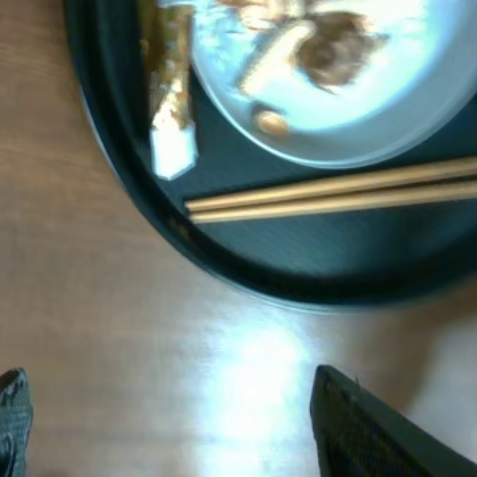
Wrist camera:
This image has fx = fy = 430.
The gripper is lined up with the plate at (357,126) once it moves 110 mm right and 20 mm up.
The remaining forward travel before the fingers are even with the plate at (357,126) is 191 mm.
